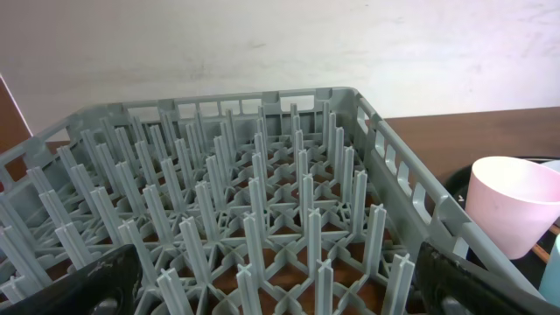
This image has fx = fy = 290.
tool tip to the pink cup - 0.315 m
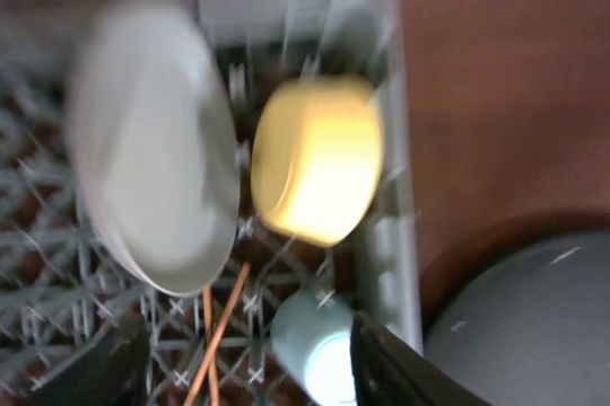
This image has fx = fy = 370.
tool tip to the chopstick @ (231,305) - 0.242 m
